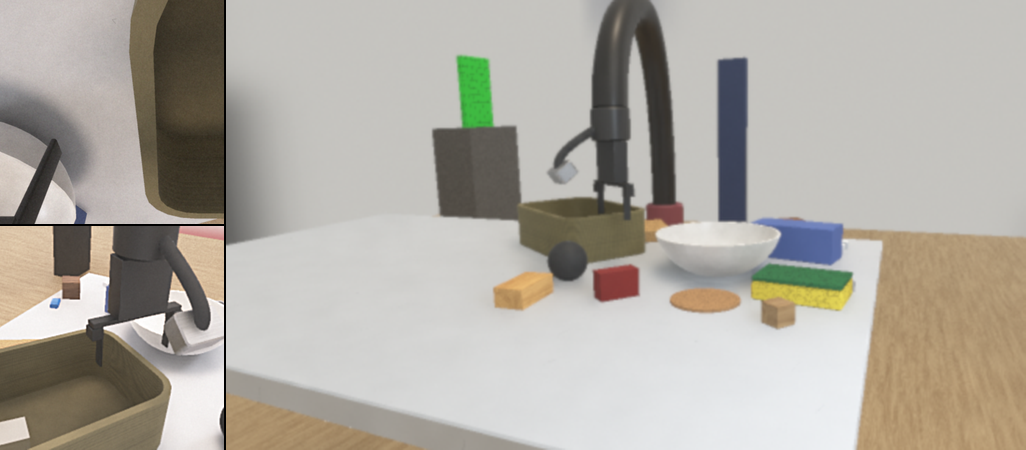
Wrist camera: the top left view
how far r the fingers from the bowl
A rough figure will do.
It measures 9 inches.
